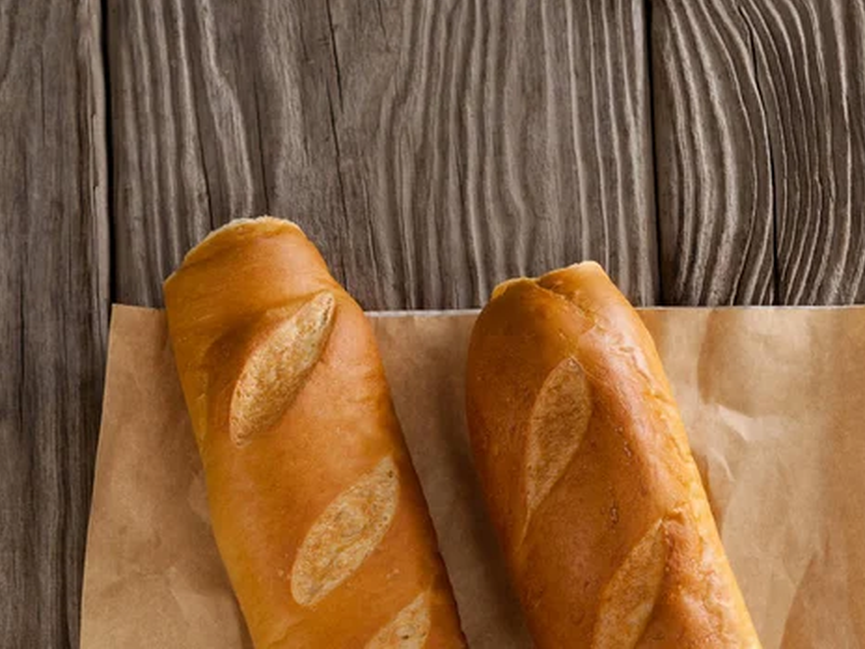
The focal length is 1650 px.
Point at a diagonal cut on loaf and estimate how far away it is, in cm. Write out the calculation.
Position in the image: (554, 431)
Endpoints: (521, 539), (576, 360)
Apparent span = √((576 − 521)² + (539 − 360)²) = 187 px
Actual span ≈ 7.3 cm
Distance = focal length × actual span / apparent span = 1650 × 7.3 / 187 = 64.4 cm
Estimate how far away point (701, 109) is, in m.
0.732
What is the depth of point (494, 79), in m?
0.720
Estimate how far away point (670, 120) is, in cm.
73.1
